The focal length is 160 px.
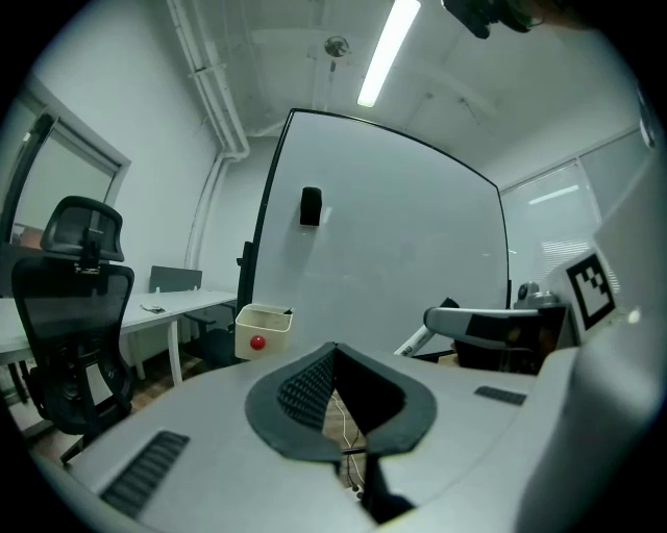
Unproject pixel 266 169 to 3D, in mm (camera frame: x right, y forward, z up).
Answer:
(-981, 1986, 1429)

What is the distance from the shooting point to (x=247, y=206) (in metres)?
1.931

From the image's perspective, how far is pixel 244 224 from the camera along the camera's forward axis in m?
1.915

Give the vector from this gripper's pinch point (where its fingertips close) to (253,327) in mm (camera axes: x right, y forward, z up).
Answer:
(-173, 184, -73)

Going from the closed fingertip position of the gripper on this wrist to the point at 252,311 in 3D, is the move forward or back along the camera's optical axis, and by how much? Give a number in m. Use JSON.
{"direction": "forward", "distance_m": 0.234}

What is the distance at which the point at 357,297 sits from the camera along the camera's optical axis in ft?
1.430

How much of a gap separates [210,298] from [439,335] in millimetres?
1885

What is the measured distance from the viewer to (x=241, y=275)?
0.383 metres

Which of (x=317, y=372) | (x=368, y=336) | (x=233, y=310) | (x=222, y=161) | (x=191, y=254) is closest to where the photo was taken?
(x=317, y=372)

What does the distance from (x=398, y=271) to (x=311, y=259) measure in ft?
0.872

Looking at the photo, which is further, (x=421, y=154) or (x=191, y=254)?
(x=191, y=254)

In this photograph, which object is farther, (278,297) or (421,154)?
(421,154)

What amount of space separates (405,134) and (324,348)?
2.707 feet

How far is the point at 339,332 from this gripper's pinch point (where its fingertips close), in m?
0.338

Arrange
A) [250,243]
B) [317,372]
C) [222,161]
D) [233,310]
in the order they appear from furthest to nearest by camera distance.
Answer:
[222,161] → [233,310] → [250,243] → [317,372]

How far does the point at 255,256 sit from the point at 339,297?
25.4 cm

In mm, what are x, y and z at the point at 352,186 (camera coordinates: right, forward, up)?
(61, 458, 249)

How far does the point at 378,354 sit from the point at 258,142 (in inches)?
119.93

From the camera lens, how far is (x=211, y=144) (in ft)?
4.708

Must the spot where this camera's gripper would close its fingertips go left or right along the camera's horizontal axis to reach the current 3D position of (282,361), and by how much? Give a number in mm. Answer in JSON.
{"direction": "left", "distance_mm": 34}

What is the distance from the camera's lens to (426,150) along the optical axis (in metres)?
0.537

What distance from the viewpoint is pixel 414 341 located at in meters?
0.136

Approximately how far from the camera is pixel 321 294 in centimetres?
42.1

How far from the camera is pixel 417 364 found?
6.7cm

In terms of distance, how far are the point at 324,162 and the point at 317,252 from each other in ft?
0.973

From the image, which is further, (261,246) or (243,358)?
(261,246)

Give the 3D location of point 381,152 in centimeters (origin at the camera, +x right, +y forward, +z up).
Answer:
(17.9, 49.1, 42.1)
